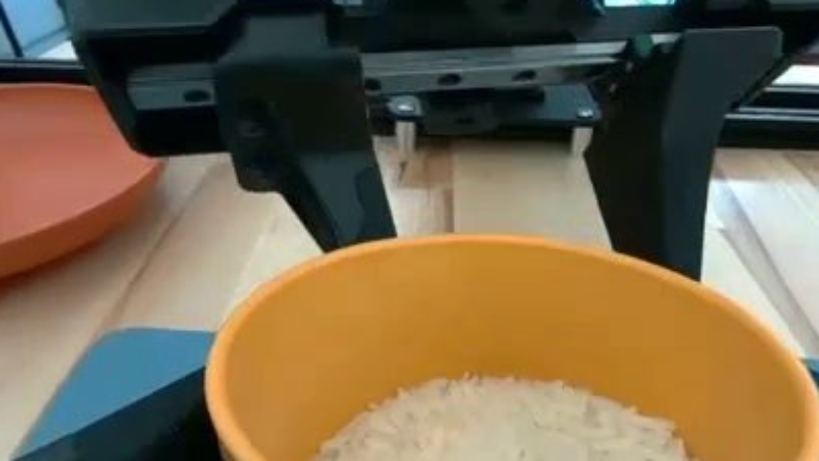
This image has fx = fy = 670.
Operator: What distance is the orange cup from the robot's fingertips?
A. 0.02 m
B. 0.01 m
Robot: A
